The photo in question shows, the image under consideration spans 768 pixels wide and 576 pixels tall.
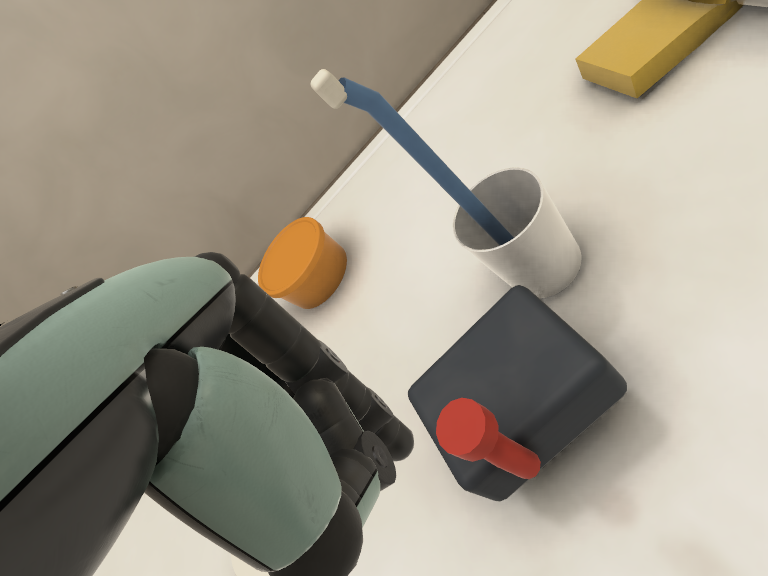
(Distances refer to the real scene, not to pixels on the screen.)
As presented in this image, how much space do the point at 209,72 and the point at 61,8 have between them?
49.1 centimetres

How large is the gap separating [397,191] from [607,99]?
23.9cm

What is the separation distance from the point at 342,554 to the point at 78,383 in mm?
52

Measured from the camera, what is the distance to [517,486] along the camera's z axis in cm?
29.3

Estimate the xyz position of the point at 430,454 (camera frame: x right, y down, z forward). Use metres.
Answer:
(0.037, 0.132, 0.383)

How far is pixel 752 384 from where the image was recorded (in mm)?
271

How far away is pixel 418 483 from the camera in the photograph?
1.238ft

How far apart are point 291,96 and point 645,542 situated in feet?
6.89

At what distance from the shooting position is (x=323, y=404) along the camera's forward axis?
0.383 ft

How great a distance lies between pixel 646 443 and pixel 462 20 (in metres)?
2.28

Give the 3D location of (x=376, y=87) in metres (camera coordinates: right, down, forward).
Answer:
(-0.034, -0.903, 2.177)

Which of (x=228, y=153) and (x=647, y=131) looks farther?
(x=228, y=153)

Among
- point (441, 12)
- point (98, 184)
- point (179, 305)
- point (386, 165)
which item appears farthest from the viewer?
point (441, 12)

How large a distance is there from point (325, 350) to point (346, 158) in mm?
2273

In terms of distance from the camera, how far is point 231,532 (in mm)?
75

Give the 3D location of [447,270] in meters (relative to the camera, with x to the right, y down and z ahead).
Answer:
(0.061, -0.017, 0.463)

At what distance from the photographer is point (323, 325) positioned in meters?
0.55

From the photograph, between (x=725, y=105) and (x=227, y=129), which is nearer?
(x=725, y=105)

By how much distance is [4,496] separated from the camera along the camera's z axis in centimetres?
4.8

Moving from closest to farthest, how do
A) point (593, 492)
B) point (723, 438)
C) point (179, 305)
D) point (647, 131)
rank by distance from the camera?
point (179, 305) → point (723, 438) → point (593, 492) → point (647, 131)

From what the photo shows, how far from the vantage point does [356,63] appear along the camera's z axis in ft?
6.85

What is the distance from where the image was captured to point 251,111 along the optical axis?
2.03 m

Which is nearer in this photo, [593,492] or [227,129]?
[593,492]
